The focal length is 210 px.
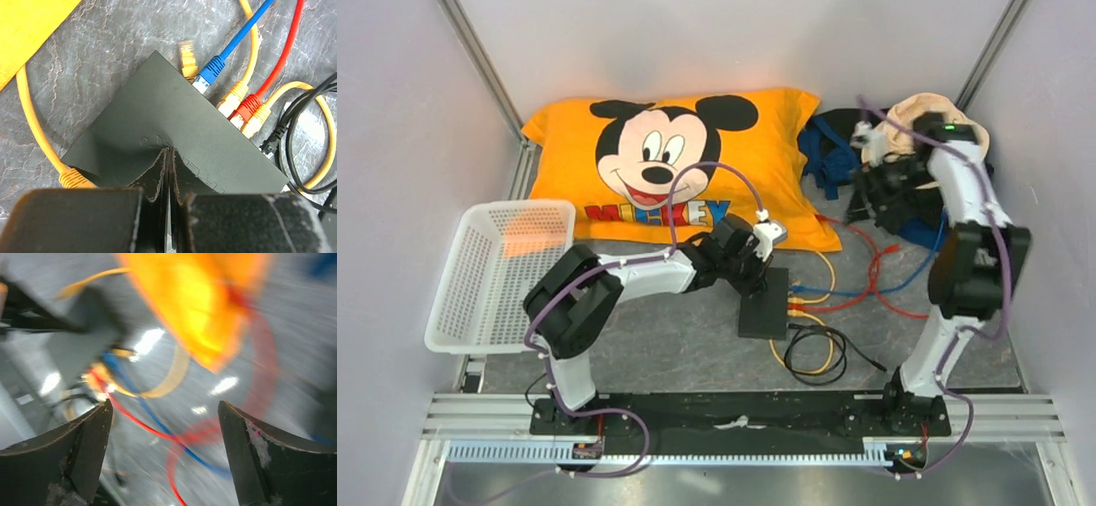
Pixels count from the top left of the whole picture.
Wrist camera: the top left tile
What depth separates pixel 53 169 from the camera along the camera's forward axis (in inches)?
6.26

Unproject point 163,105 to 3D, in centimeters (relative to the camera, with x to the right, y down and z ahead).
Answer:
(-0.6, -1.6, 15.0)

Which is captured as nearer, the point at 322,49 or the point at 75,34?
the point at 75,34

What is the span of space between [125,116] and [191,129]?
0.05 metres

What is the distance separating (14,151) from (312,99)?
0.27 meters

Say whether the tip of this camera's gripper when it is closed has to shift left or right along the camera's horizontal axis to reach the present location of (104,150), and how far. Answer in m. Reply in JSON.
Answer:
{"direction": "left", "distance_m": 0.045}

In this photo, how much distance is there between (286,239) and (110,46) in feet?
0.55

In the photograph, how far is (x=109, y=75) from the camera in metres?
0.16

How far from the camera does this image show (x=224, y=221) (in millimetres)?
31

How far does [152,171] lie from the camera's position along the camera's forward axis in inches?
3.93

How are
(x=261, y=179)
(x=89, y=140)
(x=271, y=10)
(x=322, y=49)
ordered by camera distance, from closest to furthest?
(x=89, y=140), (x=261, y=179), (x=271, y=10), (x=322, y=49)

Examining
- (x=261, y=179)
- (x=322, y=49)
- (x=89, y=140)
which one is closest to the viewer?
(x=89, y=140)

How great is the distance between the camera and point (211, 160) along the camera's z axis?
0.532 feet

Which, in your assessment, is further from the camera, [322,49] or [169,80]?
[322,49]

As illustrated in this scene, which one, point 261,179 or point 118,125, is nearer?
point 118,125

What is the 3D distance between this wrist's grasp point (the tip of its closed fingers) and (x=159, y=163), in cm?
3.7

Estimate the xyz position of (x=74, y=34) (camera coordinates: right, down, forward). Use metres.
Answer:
(-0.074, -0.070, 0.155)

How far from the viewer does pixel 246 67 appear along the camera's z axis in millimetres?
185

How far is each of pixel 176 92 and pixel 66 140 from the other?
0.304 ft

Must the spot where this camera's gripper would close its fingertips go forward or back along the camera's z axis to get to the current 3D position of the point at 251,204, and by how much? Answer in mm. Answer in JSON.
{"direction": "back", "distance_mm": 117}

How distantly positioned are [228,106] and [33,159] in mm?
156

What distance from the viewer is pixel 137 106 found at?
14.7cm

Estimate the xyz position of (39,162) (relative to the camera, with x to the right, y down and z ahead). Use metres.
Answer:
(-0.101, 0.026, 0.156)

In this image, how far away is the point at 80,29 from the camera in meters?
0.16

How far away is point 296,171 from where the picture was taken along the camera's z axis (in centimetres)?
21.1

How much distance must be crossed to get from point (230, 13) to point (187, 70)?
7.3 centimetres

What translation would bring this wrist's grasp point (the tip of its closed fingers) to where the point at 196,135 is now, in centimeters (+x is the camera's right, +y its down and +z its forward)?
(2.1, -1.2, 0.8)
